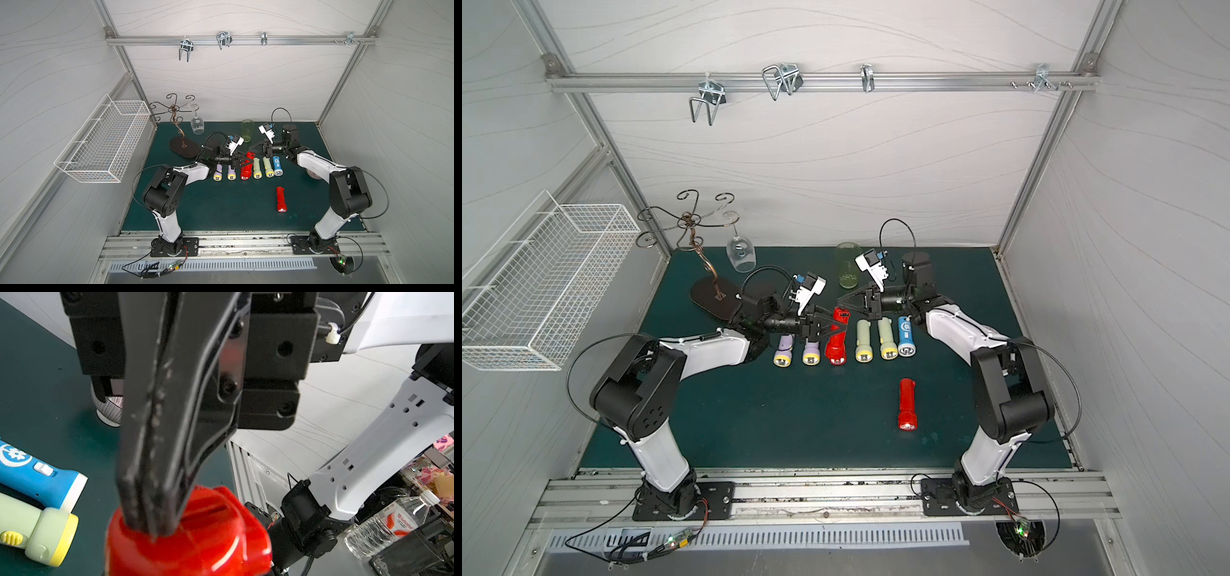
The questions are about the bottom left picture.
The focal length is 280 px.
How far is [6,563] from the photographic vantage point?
0.708ft

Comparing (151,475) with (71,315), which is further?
(71,315)

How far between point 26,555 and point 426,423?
1.495 feet

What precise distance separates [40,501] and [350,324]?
321 mm

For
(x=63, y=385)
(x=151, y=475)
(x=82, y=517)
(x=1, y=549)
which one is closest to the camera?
(x=151, y=475)

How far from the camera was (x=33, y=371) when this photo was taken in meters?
0.40

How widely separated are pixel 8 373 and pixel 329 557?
72.9 centimetres

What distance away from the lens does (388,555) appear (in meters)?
0.81

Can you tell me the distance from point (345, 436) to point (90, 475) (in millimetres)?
663

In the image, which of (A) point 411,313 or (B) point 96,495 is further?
(B) point 96,495

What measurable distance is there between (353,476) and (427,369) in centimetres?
15.4

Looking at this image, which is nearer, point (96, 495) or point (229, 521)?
point (229, 521)

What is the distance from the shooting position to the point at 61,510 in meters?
0.25

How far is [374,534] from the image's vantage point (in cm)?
78.3

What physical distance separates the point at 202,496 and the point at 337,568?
708mm

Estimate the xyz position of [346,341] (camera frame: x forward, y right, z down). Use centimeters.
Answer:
(25.1, 9.8, -7.3)

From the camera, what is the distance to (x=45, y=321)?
535mm

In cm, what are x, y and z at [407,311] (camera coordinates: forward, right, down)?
(25.3, 14.5, -9.4)

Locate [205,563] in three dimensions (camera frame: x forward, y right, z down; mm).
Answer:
(61, -5, 27)

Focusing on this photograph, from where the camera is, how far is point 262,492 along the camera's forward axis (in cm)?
67.6

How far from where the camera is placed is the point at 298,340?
0.11 m

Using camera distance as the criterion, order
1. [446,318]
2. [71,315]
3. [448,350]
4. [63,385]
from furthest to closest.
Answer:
[63,385], [448,350], [446,318], [71,315]

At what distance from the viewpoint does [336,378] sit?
0.71 metres
